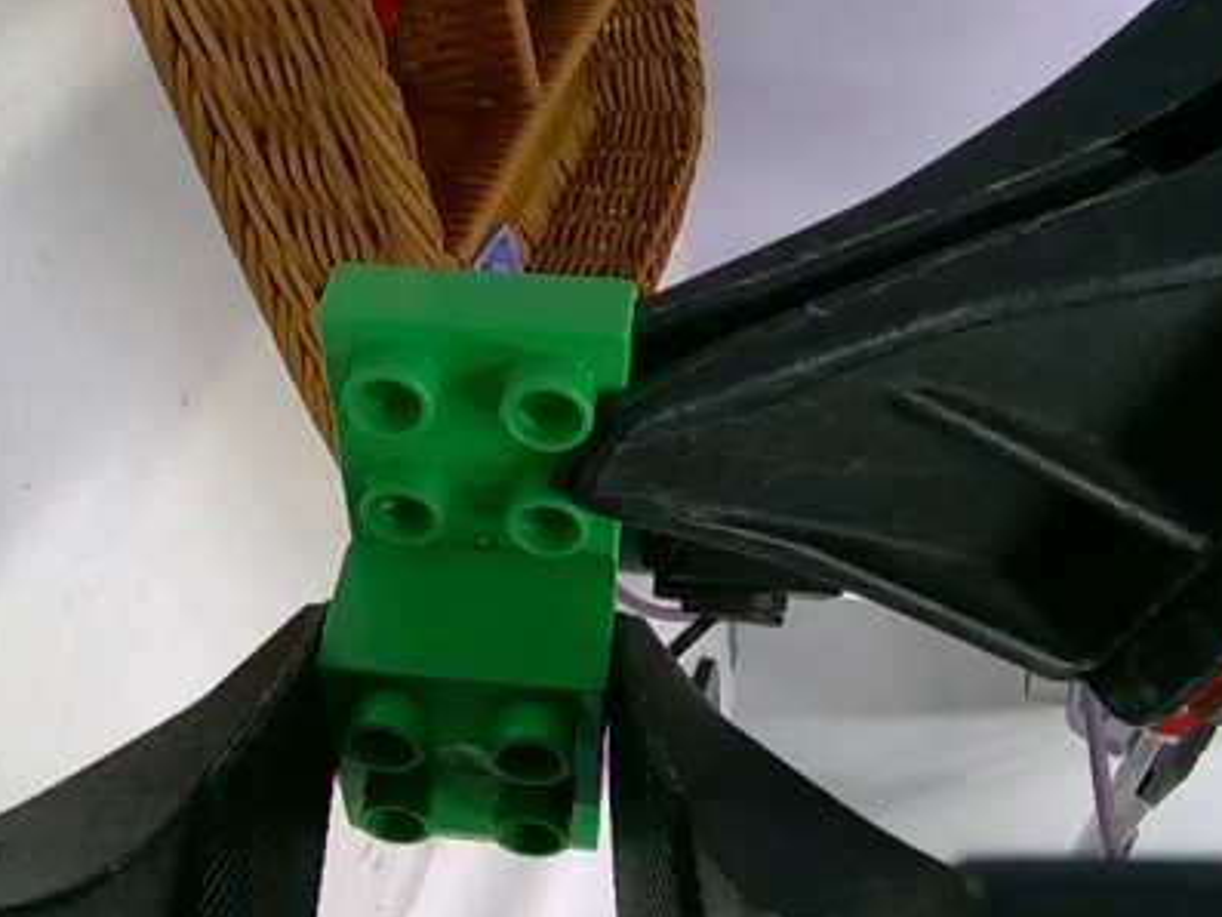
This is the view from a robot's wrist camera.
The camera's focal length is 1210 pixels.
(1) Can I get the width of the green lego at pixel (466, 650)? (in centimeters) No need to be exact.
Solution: Maybe 3 centimeters.
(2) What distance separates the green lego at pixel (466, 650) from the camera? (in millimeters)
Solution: The depth is 129 millimeters.
